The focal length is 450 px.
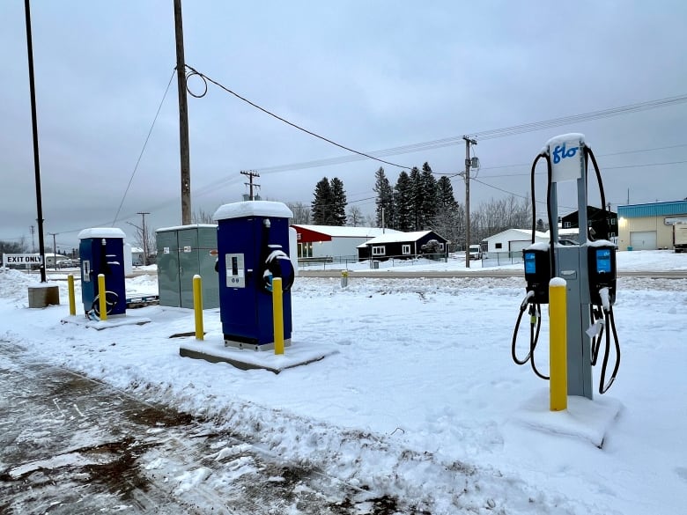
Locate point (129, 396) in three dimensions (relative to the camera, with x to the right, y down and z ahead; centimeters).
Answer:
(-257, 168, 546)

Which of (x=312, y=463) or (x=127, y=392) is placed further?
(x=127, y=392)

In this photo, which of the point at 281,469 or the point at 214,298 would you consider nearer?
the point at 281,469

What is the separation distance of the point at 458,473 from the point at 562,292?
1612mm

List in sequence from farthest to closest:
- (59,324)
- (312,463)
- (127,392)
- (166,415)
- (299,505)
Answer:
(59,324) → (127,392) → (166,415) → (312,463) → (299,505)

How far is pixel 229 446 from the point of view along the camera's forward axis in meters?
3.90

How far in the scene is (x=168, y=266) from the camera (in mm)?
12297

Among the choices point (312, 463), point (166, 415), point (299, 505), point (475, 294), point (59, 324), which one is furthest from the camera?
point (475, 294)

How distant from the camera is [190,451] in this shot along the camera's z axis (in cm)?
385

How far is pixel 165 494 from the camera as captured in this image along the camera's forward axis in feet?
10.5

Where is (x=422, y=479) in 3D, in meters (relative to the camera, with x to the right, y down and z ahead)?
(0.55, 1.55, 3.18)

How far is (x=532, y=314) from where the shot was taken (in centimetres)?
411

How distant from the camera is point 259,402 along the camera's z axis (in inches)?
185

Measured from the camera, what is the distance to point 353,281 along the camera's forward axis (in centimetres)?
2334

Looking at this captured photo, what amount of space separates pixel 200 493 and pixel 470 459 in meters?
1.95

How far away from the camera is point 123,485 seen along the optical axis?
3.34 m

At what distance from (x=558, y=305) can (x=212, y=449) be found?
310 cm

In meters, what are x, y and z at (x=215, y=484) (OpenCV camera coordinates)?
(-0.93, 1.65, 3.30)

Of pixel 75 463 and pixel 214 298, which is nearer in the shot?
pixel 75 463

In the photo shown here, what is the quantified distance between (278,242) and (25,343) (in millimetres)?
6307

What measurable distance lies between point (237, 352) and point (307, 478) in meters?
3.28

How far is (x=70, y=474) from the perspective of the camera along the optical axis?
3533mm

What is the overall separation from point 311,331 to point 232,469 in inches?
198
